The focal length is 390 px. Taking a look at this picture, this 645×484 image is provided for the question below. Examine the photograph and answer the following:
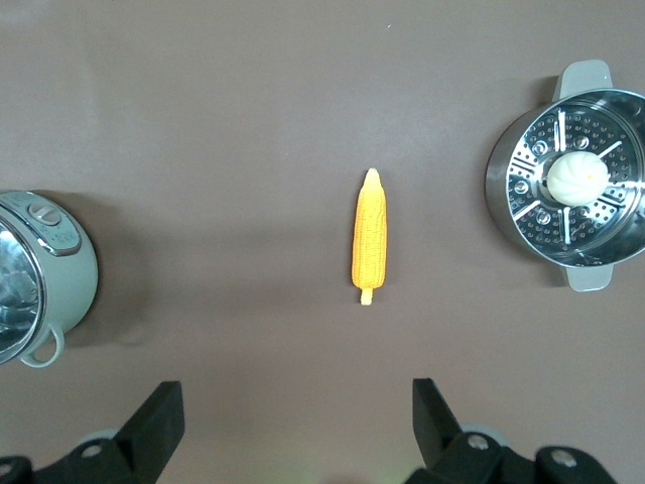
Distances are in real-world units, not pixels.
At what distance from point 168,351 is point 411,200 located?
0.475 m

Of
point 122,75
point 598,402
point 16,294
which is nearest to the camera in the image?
point 16,294

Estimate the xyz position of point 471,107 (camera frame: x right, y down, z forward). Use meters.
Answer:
(0.215, -0.201, 0.572)

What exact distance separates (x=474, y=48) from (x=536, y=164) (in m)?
0.194

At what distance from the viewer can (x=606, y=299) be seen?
2.013 ft

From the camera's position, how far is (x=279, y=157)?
23.50 inches

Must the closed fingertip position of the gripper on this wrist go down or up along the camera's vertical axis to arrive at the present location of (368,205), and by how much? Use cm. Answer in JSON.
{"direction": "up", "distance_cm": 11.6}

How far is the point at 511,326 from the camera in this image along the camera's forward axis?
0.627 metres

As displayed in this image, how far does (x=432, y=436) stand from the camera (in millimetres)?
121

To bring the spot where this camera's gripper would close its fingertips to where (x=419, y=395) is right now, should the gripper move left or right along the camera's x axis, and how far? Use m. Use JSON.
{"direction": "right", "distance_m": 0.045}

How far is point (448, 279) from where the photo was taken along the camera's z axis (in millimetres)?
620

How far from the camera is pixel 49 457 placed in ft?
2.316

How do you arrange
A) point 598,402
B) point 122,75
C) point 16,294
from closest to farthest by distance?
point 16,294 < point 122,75 < point 598,402

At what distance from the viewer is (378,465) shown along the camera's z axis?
0.679m

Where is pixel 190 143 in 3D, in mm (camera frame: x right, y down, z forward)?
(-206, -154, 599)

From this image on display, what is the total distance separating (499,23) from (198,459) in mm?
859

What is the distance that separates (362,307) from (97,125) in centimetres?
50.4

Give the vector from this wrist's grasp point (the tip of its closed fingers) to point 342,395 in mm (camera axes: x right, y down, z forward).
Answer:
(40, 198, 497)

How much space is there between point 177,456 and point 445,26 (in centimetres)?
83.2

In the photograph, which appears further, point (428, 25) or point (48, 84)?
point (48, 84)

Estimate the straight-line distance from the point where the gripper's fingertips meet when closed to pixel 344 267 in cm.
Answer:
46.2

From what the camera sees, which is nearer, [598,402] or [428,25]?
[428,25]

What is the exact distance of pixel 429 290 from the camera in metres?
0.624

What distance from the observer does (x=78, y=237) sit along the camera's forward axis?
57.6 centimetres

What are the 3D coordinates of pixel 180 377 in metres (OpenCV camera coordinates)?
(-0.248, 0.231, 0.668)

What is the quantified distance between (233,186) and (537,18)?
50.3 cm

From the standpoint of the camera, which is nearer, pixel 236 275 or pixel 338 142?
pixel 338 142
